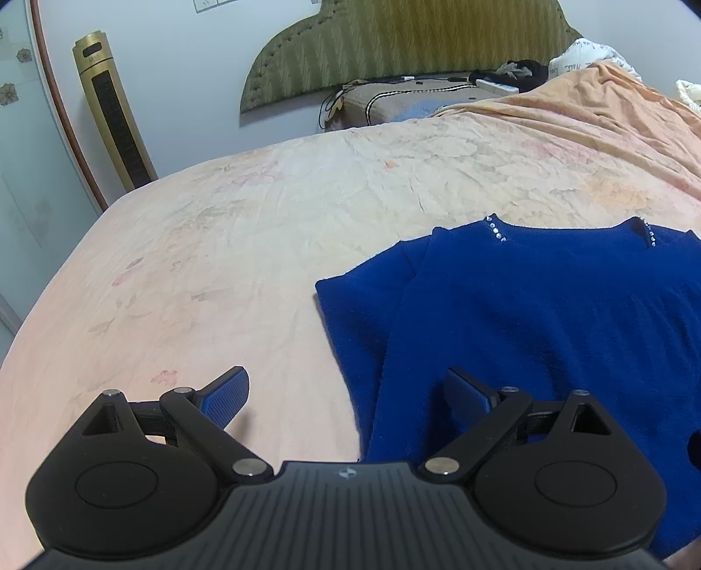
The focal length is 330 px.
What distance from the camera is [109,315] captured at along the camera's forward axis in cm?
27.4

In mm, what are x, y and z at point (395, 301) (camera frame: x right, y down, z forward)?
(32, 6, 212)

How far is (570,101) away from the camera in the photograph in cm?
49.6

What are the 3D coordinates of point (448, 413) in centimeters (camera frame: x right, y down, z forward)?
(5.0, 6.0, 14.8)

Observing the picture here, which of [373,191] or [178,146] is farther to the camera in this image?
[178,146]

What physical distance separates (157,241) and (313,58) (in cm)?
106.1

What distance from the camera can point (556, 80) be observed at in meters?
0.526

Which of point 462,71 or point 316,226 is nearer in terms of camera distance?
point 316,226

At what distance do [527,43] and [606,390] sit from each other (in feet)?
5.922

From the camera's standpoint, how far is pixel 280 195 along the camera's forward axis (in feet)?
1.257

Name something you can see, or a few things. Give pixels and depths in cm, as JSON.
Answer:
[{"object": "gold tower fan", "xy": [114, 118], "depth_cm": 75.8}, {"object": "dark blue knit sweater", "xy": [547, 316], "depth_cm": 18.7}, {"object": "pillow", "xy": [394, 105], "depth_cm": 79.7}, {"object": "pale peach floral sheet", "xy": [228, 245], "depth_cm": 32.1}]

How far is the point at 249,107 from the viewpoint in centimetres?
107.9

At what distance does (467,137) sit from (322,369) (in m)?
0.434

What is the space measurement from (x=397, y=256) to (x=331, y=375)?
11.2 centimetres

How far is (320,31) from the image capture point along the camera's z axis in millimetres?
950

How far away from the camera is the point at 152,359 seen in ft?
0.738

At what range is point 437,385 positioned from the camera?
159 mm

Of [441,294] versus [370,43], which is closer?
[441,294]
